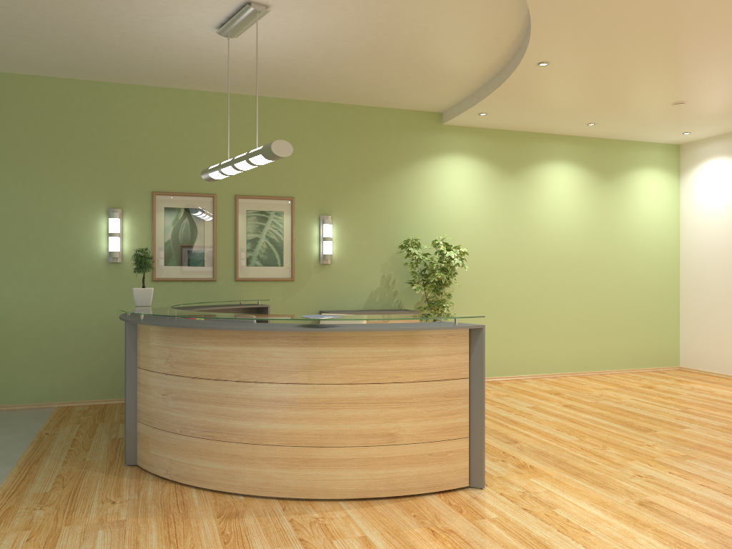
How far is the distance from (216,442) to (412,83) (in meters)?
4.52

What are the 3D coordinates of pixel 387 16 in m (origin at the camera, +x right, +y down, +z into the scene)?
(0.18, -2.09, 5.13)

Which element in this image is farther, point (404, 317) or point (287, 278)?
point (287, 278)

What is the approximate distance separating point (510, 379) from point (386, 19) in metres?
5.11

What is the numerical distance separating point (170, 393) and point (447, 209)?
4880mm

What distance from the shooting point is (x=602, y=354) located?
8.99 meters

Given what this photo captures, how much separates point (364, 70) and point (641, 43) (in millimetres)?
2613

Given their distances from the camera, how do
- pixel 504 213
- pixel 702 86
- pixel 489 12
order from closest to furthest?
pixel 489 12, pixel 702 86, pixel 504 213

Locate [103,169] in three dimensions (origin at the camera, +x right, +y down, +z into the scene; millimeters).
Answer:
(-2850, -1136, 6878)

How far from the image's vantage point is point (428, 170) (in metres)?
8.12

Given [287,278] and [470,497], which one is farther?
[287,278]

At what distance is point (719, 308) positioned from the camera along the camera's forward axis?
28.8 ft

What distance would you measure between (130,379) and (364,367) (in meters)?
1.86

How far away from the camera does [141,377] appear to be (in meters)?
4.55

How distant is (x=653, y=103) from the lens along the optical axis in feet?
23.5

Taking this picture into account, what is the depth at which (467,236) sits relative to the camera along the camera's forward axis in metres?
8.29

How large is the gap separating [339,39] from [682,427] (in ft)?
15.5

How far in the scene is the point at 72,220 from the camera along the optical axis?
22.2 feet

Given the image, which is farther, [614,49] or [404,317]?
[614,49]

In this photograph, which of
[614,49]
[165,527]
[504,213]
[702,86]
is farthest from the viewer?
[504,213]

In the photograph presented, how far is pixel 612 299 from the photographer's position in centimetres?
904

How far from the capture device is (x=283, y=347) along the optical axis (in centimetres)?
394

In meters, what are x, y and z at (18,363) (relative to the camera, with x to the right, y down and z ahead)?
(-3.62, 0.93, 6.61)
